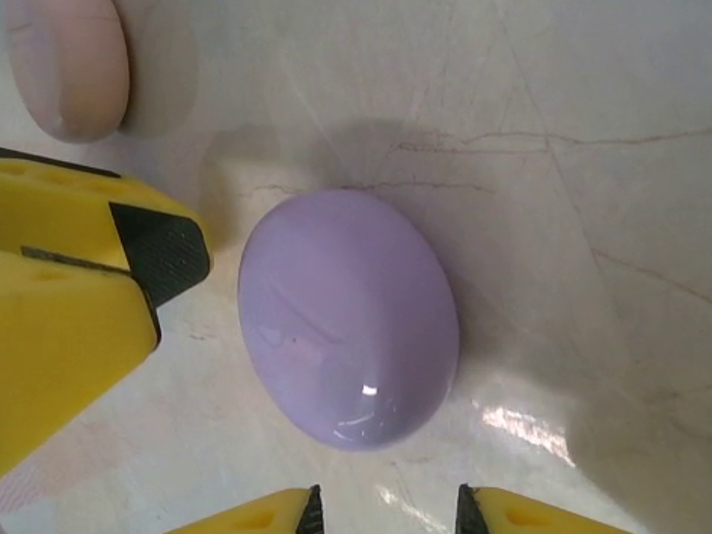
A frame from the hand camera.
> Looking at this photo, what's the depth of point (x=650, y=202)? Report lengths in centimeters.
approx. 7.8 cm
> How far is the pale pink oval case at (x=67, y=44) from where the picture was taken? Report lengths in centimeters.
approx. 15.8 cm
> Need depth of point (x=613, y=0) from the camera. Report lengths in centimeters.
approx. 7.6 cm
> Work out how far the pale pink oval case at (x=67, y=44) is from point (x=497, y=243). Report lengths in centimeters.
approx. 12.7 cm
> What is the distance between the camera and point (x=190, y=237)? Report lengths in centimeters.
approx. 14.1 cm
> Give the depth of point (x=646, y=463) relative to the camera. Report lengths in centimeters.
approx. 8.6 cm
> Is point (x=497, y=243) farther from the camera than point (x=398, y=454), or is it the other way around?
point (x=398, y=454)
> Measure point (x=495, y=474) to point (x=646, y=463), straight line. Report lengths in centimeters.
approx. 2.9 cm
